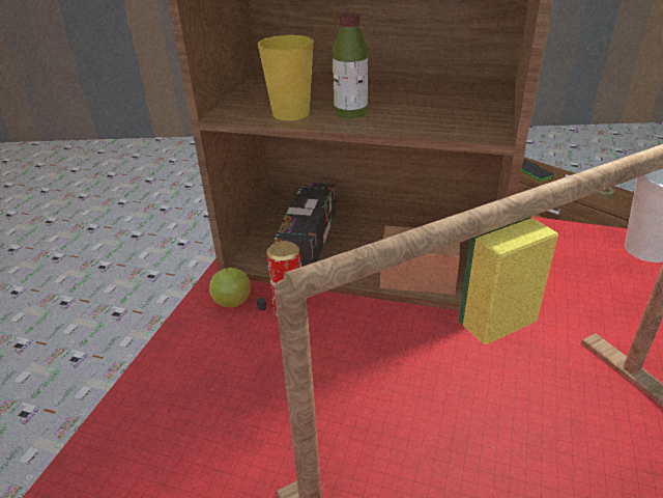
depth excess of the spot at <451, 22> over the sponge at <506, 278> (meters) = 0.462
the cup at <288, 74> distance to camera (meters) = 0.833
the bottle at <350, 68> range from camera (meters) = 0.837
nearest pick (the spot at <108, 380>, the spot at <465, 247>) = spot at <465, 247>
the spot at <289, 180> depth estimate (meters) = 1.220
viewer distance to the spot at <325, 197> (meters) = 1.139
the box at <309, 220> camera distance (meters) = 1.070
